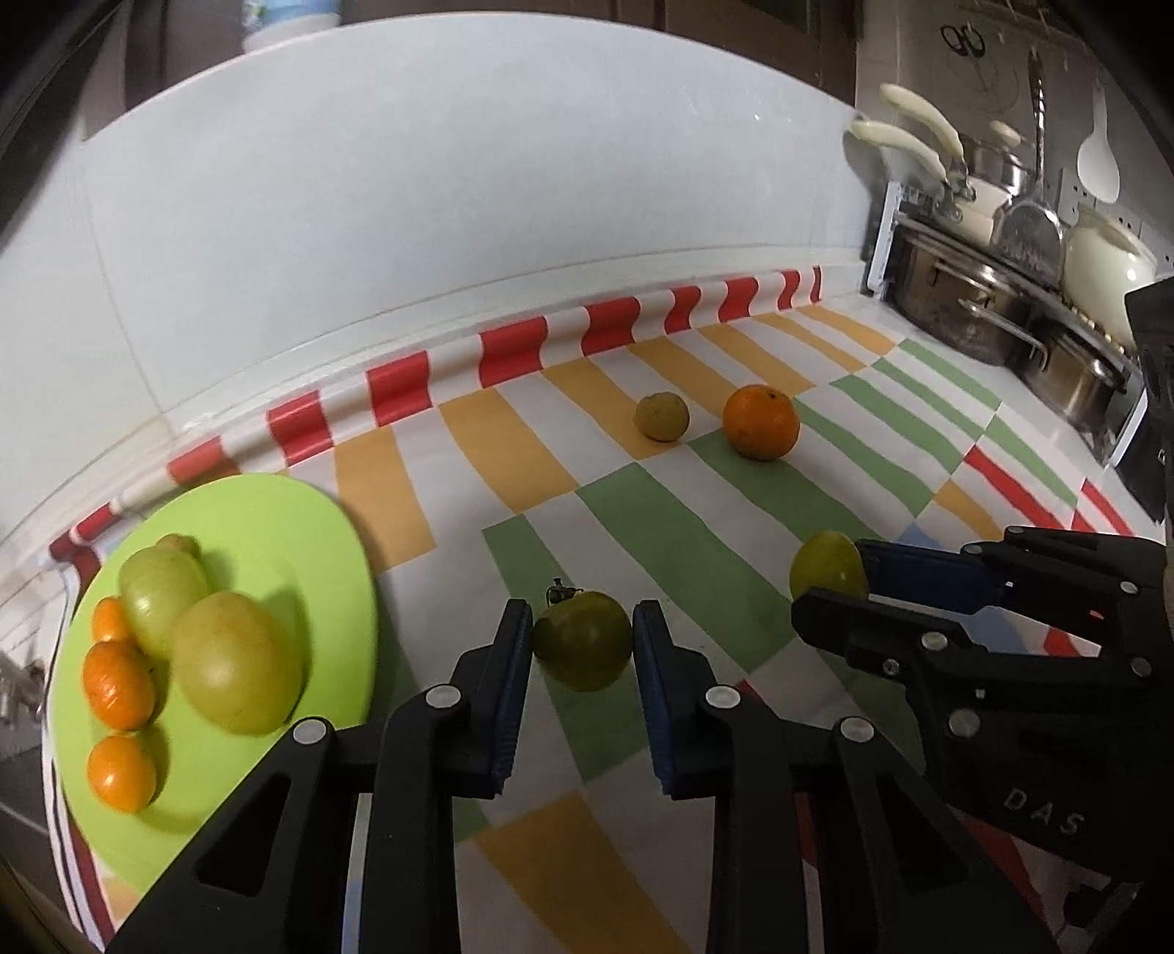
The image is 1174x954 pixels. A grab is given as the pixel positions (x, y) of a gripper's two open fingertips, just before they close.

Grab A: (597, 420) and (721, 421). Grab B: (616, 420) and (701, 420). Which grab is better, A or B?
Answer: B

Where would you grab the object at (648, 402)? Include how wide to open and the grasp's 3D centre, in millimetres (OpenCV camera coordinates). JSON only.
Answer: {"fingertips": [[619, 429], [703, 427]], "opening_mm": 47, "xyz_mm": [43, -38, 239]}

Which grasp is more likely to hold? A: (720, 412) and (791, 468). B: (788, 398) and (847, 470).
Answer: A

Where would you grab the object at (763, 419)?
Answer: [[712, 415], [803, 461]]

